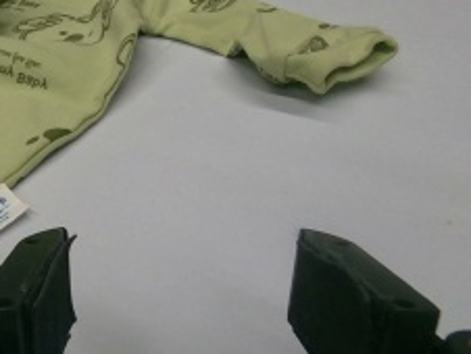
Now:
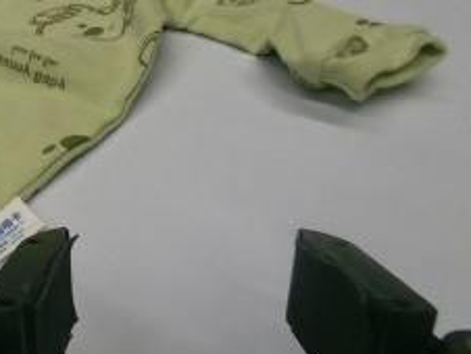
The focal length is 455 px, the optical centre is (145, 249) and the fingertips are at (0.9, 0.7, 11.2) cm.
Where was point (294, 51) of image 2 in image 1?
[260, 50]
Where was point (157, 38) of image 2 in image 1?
[133, 41]
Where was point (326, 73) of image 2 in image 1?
[289, 69]
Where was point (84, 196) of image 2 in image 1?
[68, 185]
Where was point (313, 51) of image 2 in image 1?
[278, 48]
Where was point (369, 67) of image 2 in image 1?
[328, 62]
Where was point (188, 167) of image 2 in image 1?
[164, 156]
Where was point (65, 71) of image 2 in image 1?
[47, 72]
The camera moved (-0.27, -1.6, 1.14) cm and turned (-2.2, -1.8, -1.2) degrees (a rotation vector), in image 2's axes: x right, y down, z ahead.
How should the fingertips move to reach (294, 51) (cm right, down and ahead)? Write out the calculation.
Same point in image 1: (260, 50)
Lens distortion: small
Corrected for the turn = (260, 50) rotated by (2.2, 1.8, 1.2) degrees = (282, 30)
Parallax in y = 30 - 51 = -21 px
Pixels from centre = 30 - 249 = -219 px
Depth = (focal length * move down - pixels from centre * move ahead) / parallax = (455 * (-1.6) - (-219) * 1.14) / (-21) = (-728 - (-249.66)) / (-21) = -478.34 / (-21) = 22.8 cm
Right of the camera = (x - centre x) * depth / focal length = (294 - 145) * 22.8 / 455 = 7.5 cm
Down from the camera = (y - centre y) * depth / focal length = (51 - 249) * 22.8 / 455 = -9.9 cm
Offset = (right, down, depth) - fingertips = (7.5, -9.9, 22.8) - (0.9, 0.7, 11.2) = (6.6, -10.6, 11.6) cm
Between the fingers? no
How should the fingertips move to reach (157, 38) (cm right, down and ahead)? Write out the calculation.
Same point in image 1: (133, 41)
Lens distortion: small
Corrected for the turn = (133, 41) rotated by (2.2, 1.8, 1.2) degrees = (152, 19)
Parallax in y = 19 - 38 = -19 px
Pixels from centre = 19 - 249 = -230 px
Depth = (focal length * move down - pixels from centre * move ahead) / parallax = (455 * (-1.6) - (-230) * 1.14) / (-19) = (-728 - (-262.2)) / (-19) = -465.8 / (-19) = 24.5 cm
Right of the camera = (x - centre x) * depth / focal length = (157 - 145) * 24.5 / 455 = 0.6 cm
Down from the camera = (y - centre y) * depth / focal length = (38 - 249) * 24.5 / 455 = -11.4 cm
Offset = (right, down, depth) - fingertips = (0.6, -11.4, 24.5) - (0.9, 0.7, 11.2) = (-0.3, -12.1, 13.3) cm
Between the fingers? no
